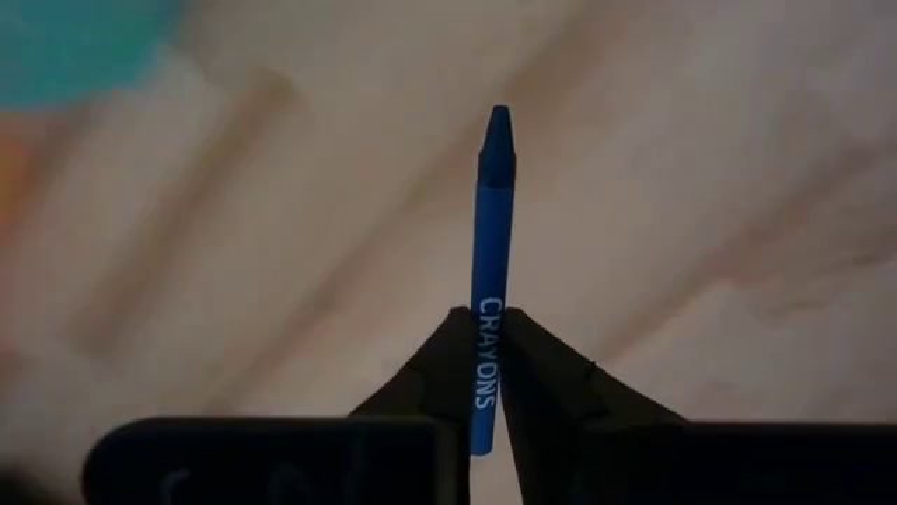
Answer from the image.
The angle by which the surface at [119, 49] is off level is 2 deg.
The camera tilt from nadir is 18 deg.
